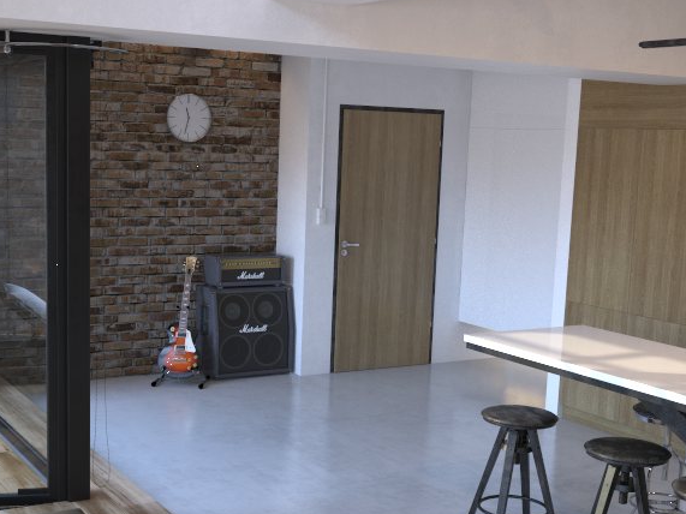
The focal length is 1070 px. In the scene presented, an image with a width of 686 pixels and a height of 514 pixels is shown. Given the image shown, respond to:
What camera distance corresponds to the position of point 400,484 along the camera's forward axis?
5.80 metres

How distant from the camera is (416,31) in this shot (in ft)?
15.8

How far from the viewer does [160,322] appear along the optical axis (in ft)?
26.9

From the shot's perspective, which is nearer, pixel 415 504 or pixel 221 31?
pixel 221 31

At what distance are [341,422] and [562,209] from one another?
2.08 metres

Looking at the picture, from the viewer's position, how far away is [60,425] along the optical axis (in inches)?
185

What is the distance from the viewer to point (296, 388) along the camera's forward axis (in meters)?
7.96

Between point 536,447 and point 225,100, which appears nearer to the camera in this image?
point 536,447

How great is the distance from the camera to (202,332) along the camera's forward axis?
8.24 metres

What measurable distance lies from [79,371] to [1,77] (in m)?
1.31

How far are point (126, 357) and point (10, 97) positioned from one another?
386 centimetres

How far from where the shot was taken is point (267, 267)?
8.31m

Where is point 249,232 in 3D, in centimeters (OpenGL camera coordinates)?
(-75, 19, -853)

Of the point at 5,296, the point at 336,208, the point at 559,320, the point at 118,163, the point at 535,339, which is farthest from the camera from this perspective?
the point at 336,208

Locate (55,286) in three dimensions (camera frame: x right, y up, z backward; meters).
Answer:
(-1.26, -0.13, -4.64)

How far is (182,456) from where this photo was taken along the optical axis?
6140mm

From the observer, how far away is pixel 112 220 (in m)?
7.91

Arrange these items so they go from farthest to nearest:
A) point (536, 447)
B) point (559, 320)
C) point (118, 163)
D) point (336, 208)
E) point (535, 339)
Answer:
point (336, 208) > point (118, 163) > point (559, 320) > point (535, 339) > point (536, 447)

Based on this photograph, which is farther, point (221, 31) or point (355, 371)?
point (355, 371)

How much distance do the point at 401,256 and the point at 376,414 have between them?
1.86m

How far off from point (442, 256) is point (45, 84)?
16.4 feet

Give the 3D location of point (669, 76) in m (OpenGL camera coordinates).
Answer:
(1.73, 0.95, -5.74)

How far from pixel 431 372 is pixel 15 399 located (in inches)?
181
